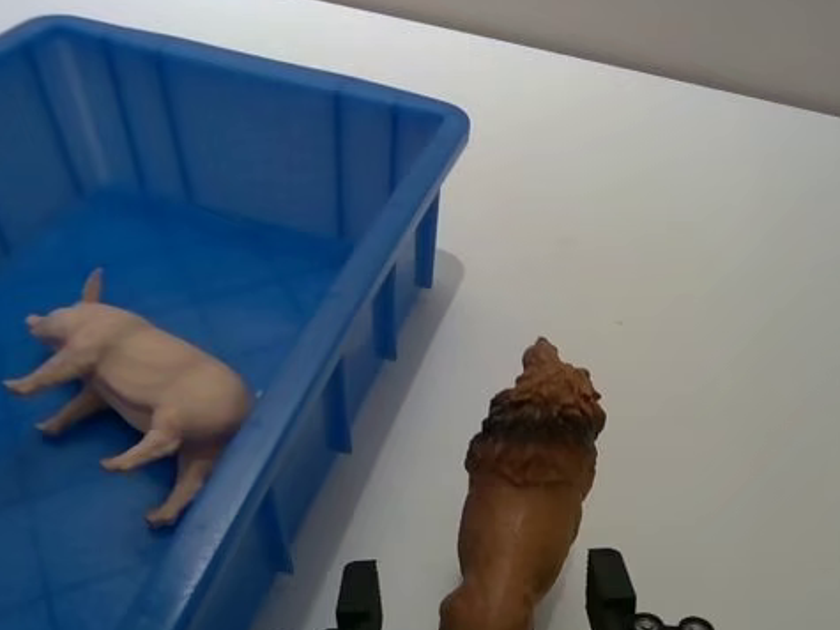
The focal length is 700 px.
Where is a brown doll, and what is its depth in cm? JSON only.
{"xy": [520, 491], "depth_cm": 17.1}
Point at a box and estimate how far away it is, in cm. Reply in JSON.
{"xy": [257, 68], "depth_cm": 26.6}
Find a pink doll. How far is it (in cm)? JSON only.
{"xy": [151, 384], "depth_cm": 21.0}
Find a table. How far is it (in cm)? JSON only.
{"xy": [750, 331], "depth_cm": 30.6}
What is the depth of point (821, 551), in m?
0.234
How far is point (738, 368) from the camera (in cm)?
29.0
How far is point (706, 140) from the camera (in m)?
0.418
